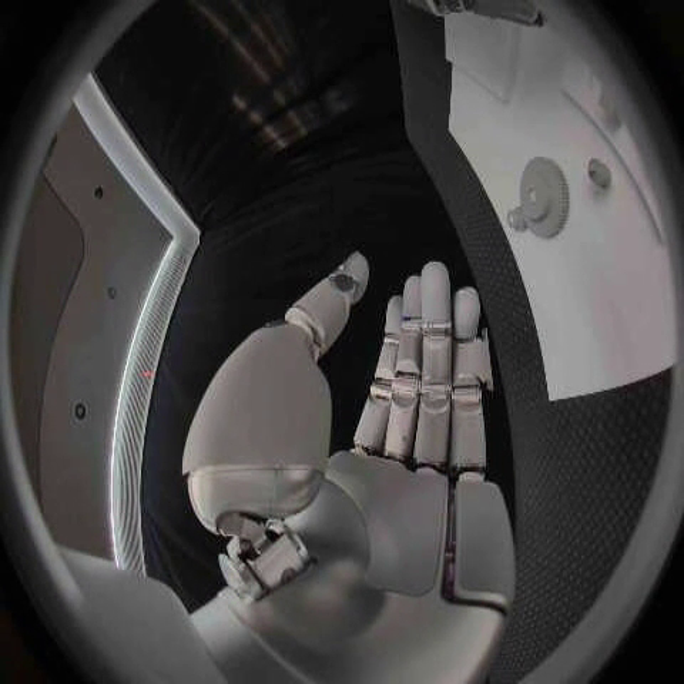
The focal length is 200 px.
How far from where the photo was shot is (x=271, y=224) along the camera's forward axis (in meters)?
1.070

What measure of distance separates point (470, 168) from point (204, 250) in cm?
182.0

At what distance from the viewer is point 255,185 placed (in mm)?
1255

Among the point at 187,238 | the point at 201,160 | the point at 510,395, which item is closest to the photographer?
the point at 510,395

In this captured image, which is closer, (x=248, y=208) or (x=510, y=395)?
(x=510, y=395)

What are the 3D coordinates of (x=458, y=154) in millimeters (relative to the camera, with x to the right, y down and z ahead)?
(202, -267, 248)

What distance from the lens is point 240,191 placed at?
1.250 m

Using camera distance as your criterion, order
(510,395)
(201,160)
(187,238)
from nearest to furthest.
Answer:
(510,395) < (201,160) < (187,238)

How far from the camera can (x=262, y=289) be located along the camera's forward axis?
0.915 m

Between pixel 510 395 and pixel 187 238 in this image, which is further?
pixel 187 238

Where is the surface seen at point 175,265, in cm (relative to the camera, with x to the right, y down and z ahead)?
(-144.0, -52.1, 123.2)

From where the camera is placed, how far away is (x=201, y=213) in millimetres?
1282

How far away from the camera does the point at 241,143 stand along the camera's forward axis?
944 mm

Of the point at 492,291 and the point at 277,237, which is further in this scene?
the point at 277,237

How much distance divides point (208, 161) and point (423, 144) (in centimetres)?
145.0

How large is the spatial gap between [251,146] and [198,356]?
1.178 meters

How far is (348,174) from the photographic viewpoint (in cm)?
98.6

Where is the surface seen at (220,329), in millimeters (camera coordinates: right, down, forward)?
(-696, -55, 951)

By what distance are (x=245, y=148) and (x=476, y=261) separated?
1.508 meters

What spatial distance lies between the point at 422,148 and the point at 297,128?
3.413ft

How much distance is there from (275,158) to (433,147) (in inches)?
49.91

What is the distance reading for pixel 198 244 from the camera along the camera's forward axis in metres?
1.409

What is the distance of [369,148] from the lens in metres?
1.006
